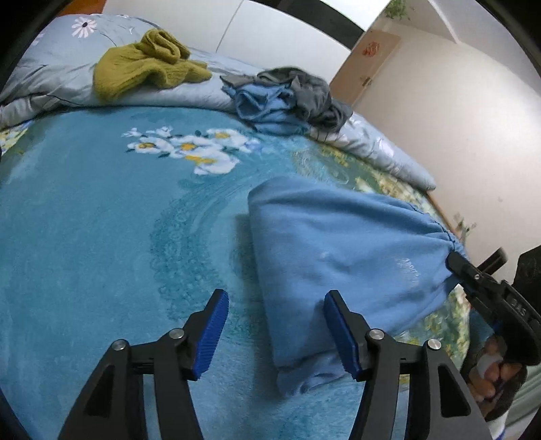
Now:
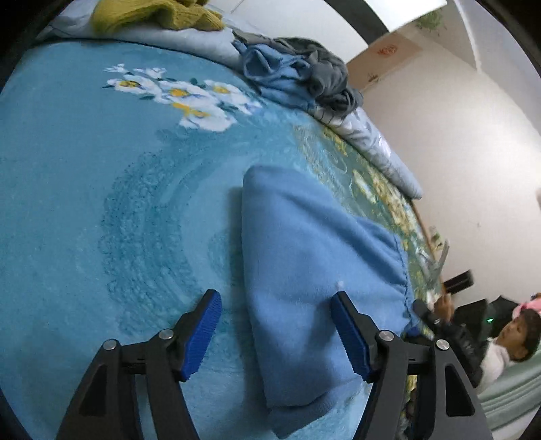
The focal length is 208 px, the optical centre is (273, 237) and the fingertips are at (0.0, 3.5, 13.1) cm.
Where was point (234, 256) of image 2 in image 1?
[250, 262]
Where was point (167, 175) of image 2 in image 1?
[192, 213]
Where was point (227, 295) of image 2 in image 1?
[246, 289]
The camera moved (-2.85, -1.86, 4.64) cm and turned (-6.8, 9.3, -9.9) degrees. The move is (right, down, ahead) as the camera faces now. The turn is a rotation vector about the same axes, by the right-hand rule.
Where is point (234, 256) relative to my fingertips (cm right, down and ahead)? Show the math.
Same point in image 1: (250, 262)
Lens distortion: small
Corrected for the turn = (250, 262) rotated by (6.8, -9.3, 9.9) degrees = (213, 230)
Disparity in y = 230 - 256 = -26 px
Pixels from centre = 230 - 237 = -7 px
Depth = (focal length · move down - pixels from centre · move ahead) / disparity = (208 · (-1.86) - (-7) · 4.64) / (-26) = (-386.88 - (-32.48)) / (-26) = -354.4 / (-26) = 13.6 cm
Right of the camera = (x - centre x) · depth / focal length = (234 - 273) · 13.6 / 208 = -2.5 cm
Down from the camera = (y - centre y) · depth / focal length = (256 - 237) · 13.6 / 208 = 1.2 cm
From the fingertips = (right, down, depth) - fingertips = (-2.5, 1.2, 13.6) - (0.0, 3.5, 13.1) = (-2.5, -2.3, 0.5) cm
Is that point where the fingertips would close? no
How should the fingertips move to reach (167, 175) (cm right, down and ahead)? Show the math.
Same point in image 1: (192, 213)
Lens distortion: too large to triangulate
Depth by eye ≈ 13.4 cm
Right of the camera ≈ -7.8 cm
Down from the camera ≈ -4.5 cm
From the fingertips = (right, down, depth) - fingertips = (-7.8, -4.5, 13.4) - (0.0, 3.5, 13.1) = (-7.8, -8.0, 0.3) cm
Is that point where the fingertips would close? no
